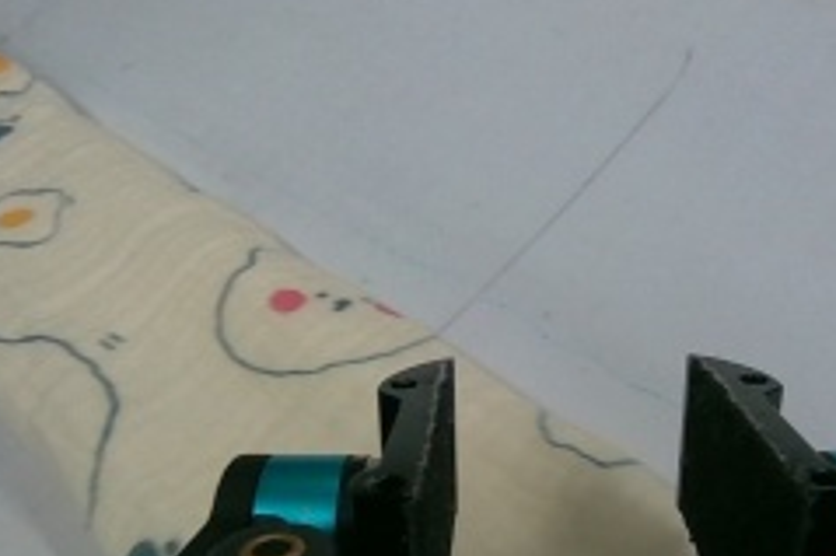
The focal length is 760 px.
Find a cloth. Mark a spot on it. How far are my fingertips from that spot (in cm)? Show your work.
Where the fingertips would meet: at (552, 438), depth: about 11.2 cm
Cloth: at (166, 347), depth: about 16.3 cm
Forward = object depth - fingertip depth = 16.3 - 11.2 = 5.1 cm
Right of the fingertips: about -7.9 cm
Down from the fingertips: about -1.6 cm
Total distance = sqrt(forward^2 + right^2 + down^2) = sqrt(5.1^2 + (-7.9)^2 + (-1.6)^2) = 9.5 cm
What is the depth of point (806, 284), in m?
0.158
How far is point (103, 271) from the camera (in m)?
0.182
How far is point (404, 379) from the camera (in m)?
0.095
